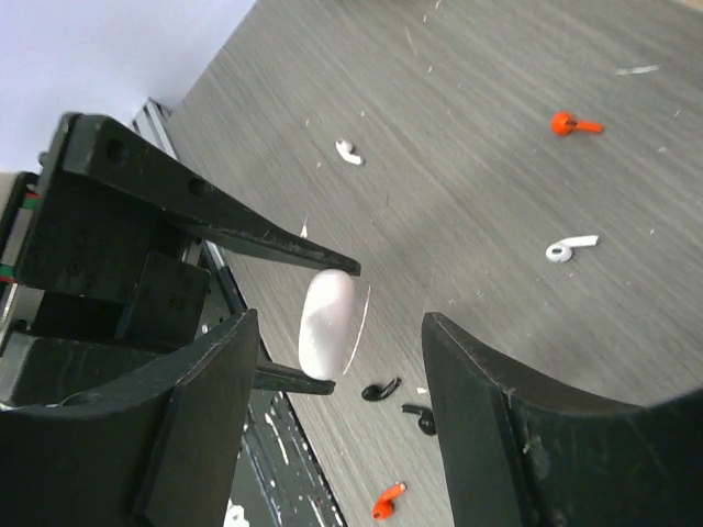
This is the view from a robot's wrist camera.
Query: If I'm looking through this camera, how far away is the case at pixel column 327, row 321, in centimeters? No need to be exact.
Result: approx. 18 centimeters
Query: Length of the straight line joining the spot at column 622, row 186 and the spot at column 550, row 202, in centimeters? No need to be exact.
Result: approx. 4 centimeters
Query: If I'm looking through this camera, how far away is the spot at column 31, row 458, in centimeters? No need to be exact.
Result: approx. 5 centimeters
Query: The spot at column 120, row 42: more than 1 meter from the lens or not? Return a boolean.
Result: false
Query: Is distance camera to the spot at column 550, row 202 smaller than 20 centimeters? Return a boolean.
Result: false
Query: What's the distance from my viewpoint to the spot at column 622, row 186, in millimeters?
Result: approx. 281 millimeters
